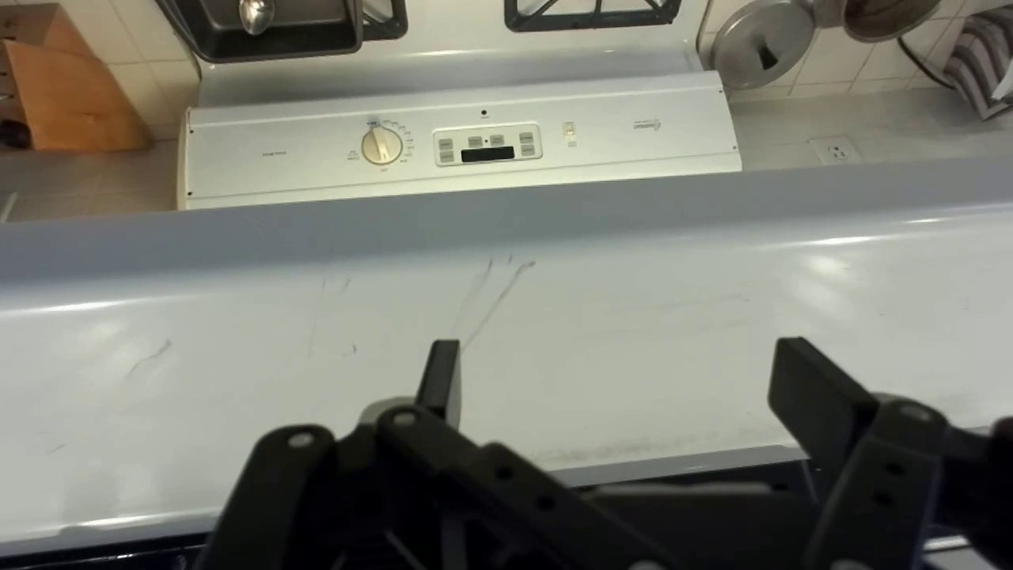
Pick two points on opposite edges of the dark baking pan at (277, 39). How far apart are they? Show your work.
Real size ≈ 23.3 cm
Edges: (177, 32), (363, 32)
Size in pixels = 363 − 177 = 186 px
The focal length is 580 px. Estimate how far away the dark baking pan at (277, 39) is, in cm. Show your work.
Distance from the camera = focal length × real size / size in pixels = 580 × 23.3 / 186 = 72.7 cm
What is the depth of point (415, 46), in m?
0.87
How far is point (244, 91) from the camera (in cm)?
87.3
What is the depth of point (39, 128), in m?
0.68
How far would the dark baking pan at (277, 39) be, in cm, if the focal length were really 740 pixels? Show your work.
Distance from the camera = focal length × real size / size in pixels = 740 × 23.3 / 186 = 92.7 cm
